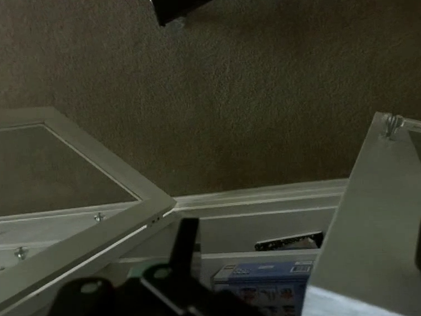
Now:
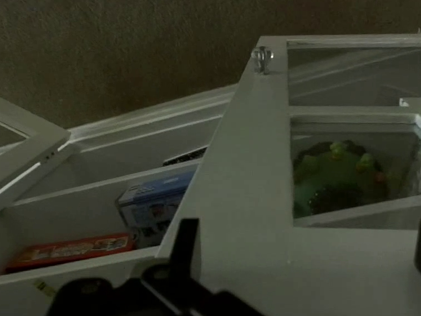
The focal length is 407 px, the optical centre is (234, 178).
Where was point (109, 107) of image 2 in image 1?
[214, 183]
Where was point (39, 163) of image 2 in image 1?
[146, 226]
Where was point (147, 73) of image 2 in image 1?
[255, 157]
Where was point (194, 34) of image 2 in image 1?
[304, 128]
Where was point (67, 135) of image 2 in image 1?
[173, 203]
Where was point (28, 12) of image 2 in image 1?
[163, 94]
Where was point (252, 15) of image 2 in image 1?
[364, 118]
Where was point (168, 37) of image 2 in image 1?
[279, 128]
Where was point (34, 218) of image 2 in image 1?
hidden
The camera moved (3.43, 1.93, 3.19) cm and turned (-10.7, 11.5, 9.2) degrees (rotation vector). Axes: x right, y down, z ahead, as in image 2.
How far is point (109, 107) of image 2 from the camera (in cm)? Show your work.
In image 1: (214, 183)
Lens distortion: small
Without the rotation = (214, 183) rotated by (10.7, -11.5, -9.2) degrees = (124, 115)
Parallax in x = 124 - 109 = 15 px
Pixels from centre = 124 - 234 = -110 px
Depth = (focal length * move right - pixels from centre * move ahead) / parallax = (407 * 3.43 - (-110) * 3.19) / 15 = (1396.01 - (-350.9)) / 15 = 1746.91 / 15 = 116.5 cm
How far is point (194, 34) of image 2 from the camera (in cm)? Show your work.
In image 1: (304, 128)
Lens distortion: small
Without the rotation = (304, 128) rotated by (10.7, -11.5, -9.2) degrees = (208, 45)
Parallax in x = 208 - 194 = 14 px
Pixels from centre = 208 - 234 = -26 px
Depth = (focal length * move right - pixels from centre * move ahead) / parallax = (407 * 3.43 - (-26) * 3.19) / 14 = (1396.01 - (-82.94)) / 14 = 1478.95 / 14 = 105.6 cm
